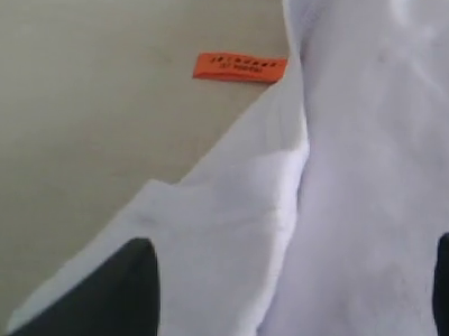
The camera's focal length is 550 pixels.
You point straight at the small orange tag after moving 0.04 m left and 0.00 m up.
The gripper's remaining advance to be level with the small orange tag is 0.17 m.
